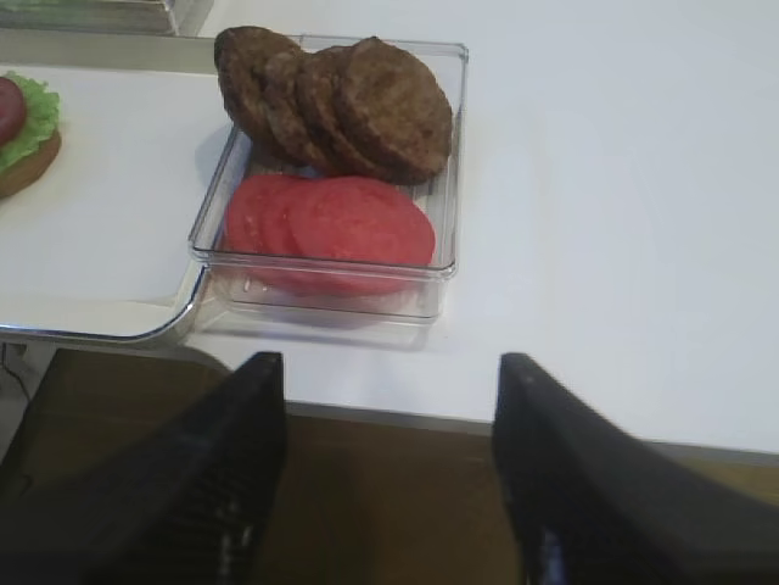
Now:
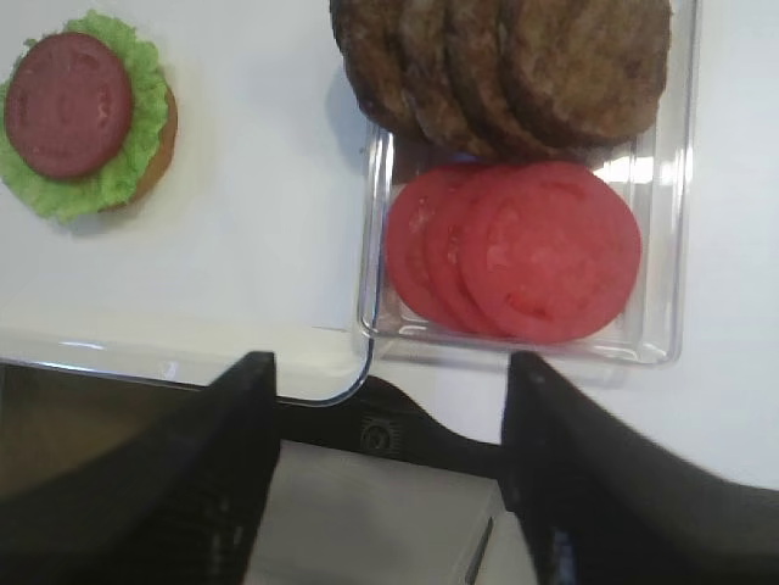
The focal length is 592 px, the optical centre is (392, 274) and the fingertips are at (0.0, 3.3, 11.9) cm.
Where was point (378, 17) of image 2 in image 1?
[249, 56]
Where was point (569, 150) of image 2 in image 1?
[381, 168]
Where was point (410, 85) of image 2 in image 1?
[266, 98]
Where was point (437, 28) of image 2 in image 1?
[291, 72]
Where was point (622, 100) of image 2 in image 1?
[419, 147]
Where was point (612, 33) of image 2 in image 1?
[412, 108]
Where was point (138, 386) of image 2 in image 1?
out of view
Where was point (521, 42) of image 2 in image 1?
[348, 79]
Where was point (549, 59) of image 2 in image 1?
[367, 95]
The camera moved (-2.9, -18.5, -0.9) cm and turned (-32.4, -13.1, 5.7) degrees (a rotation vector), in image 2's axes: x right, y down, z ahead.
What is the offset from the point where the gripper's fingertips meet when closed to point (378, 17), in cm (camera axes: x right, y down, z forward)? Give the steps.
Same point in image 1: (249, 56)
Lens distortion: small
Corrected for the turn = (249, 56) rotated by (32.4, 13.1, -5.7) degrees = (302, -453)
Shift in y = -453 - 17 = -470 px
Pixels from centre = -453 - 274 = -727 px
Depth = (focal length × move down - pixels from centre × move ahead) / shift = (592 × (-18.5) - (-727) × (-0.9)) / (-470) = (-10952 - 654.3) / (-470) = -11606.3 / (-470) = 24.7 cm
Right of the camera = (x - centre x) × depth / focal length = (378 - 392) × 24.7 / 592 = -0.6 cm
Down from the camera = (y - centre y) × depth / focal length = (17 - 274) × 24.7 / 592 = -10.7 cm
From the fingertips = (right, down, depth) - fingertips = (-0.6, -10.7, 24.7) - (0.0, 3.3, 11.9) = (-0.6, -14.0, 12.8) cm
Between the fingers? no
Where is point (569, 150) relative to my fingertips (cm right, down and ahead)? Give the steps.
Same point in image 1: (381, 168)
Lens distortion: small
Corrected for the turn = (381, 168) rotated by (32.4, 13.1, -5.7) degrees = (506, -285)
Shift in y = -285 - 150 = -435 px
Pixels from centre = -285 - 274 = -559 px
Depth = (focal length × move down - pixels from centre × move ahead) / shift = (592 × (-18.5) - (-559) × (-0.9)) / (-435) = (-10952 - 503.1) / (-435) = -11455.1 / (-435) = 26.3 cm
Right of the camera = (x - centre x) × depth / focal length = (569 - 392) × 26.3 / 592 = 7.9 cm
Down from the camera = (y - centre y) × depth / focal length = (150 - 274) × 26.3 / 592 = -5.5 cm
From the fingertips = (right, down, depth) - fingertips = (7.9, -5.5, 26.3) - (0.0, 3.3, 11.9) = (7.9, -8.8, 14.4) cm
Between the fingers? no
